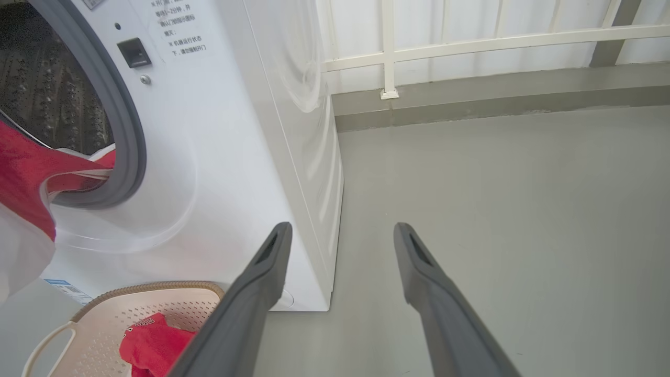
the spot at x=289, y=80 camera depth = 333 mm.
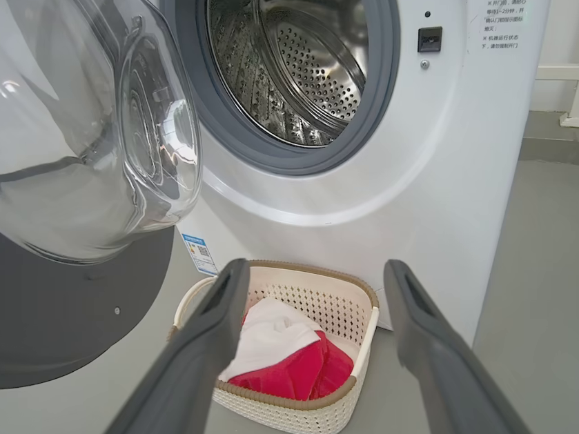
the spot at x=541, y=371 camera depth = 503 mm.
